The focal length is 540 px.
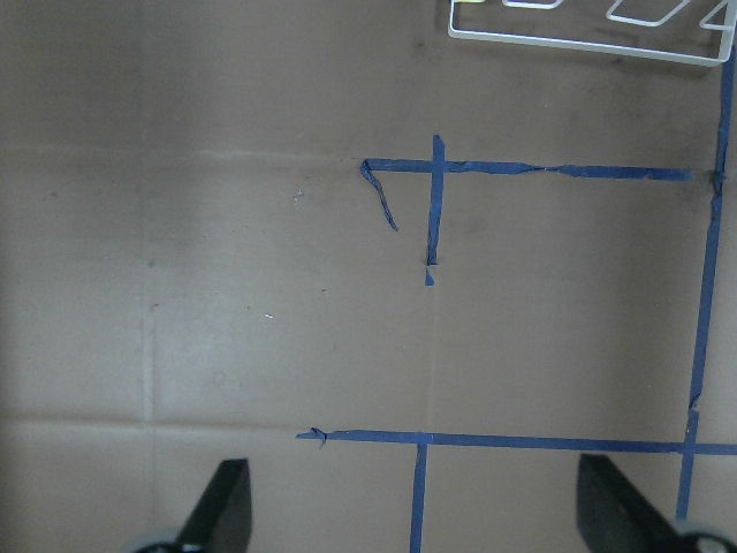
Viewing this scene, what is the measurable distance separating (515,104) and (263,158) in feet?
0.71

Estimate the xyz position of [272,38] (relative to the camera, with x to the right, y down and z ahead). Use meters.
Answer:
(-0.082, -0.198, 0.444)

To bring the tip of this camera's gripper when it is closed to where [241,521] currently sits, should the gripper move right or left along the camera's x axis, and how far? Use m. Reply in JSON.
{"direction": "left", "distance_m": 0.045}

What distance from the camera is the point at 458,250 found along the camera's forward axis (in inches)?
18.23

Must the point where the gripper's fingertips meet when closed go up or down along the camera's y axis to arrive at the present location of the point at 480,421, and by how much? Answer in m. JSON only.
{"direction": "down", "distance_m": 0.072}

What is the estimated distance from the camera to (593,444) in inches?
18.91

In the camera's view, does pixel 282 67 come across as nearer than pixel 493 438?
Yes

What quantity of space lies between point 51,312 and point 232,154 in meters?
0.21

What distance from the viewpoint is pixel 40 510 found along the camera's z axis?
1.623 ft

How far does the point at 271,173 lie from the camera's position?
457 millimetres

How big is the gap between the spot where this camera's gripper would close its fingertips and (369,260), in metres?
0.31

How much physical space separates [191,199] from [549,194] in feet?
1.00

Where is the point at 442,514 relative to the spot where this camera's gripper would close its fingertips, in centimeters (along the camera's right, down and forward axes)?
(5.4, 16.0, 33.0)

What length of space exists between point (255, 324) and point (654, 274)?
1.150 ft

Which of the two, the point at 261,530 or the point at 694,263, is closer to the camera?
the point at 694,263

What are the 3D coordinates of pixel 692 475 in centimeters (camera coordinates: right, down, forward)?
(29.1, 18.0, 48.3)

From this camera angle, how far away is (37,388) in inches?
18.94

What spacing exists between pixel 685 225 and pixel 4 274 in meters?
0.59

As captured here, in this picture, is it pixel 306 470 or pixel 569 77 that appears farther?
pixel 306 470

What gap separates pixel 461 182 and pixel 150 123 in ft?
0.88

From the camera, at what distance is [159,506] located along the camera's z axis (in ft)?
1.62

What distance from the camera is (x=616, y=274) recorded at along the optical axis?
46.4 cm

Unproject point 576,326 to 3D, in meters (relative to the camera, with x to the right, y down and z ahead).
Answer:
(0.180, 0.044, 0.469)

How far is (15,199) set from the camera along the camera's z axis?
1.515 ft

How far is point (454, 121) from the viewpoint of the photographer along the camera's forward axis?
1.479 ft
